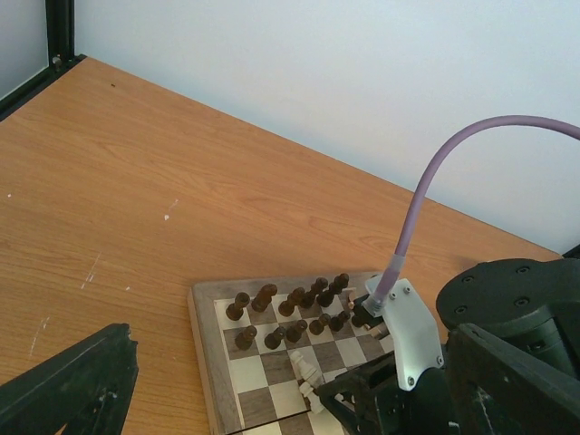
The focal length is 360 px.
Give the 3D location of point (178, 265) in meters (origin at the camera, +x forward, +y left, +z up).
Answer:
(0.399, 0.122, -0.053)

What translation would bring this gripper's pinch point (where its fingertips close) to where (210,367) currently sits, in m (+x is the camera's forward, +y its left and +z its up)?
(0.220, 0.070, -0.098)

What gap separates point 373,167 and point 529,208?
0.380m

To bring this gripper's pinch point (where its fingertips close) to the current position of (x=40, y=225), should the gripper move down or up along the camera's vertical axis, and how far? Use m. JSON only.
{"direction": "up", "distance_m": 0.028}

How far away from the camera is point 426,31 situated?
551 mm

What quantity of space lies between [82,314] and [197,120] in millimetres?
374

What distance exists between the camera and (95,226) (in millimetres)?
387

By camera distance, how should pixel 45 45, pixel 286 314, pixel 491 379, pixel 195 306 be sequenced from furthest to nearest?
pixel 45 45, pixel 286 314, pixel 195 306, pixel 491 379

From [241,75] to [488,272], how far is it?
1.791ft

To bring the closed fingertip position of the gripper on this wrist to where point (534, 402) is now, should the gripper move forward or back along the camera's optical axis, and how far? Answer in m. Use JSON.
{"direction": "back", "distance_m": 0.034}

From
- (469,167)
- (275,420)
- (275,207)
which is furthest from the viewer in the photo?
(469,167)

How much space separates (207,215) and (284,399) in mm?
244

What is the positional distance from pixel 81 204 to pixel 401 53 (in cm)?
52.3

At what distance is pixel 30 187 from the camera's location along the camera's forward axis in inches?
15.17

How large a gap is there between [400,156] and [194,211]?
1.468 ft

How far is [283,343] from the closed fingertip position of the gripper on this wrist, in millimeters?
281

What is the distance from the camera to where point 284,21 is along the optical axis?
0.553 metres

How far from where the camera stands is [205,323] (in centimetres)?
34.1

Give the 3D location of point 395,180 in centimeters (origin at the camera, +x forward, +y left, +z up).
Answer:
(76.0, -23.3, 8.1)

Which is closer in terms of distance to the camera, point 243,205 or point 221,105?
point 243,205

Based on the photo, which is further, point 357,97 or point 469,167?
point 469,167

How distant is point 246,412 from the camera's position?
11.86 inches

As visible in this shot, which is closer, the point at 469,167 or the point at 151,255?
the point at 151,255

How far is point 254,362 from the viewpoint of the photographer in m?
0.334

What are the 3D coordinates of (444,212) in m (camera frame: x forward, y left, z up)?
(0.747, -0.333, 0.013)

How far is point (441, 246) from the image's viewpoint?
2.146 feet

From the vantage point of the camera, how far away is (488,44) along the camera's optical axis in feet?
1.835
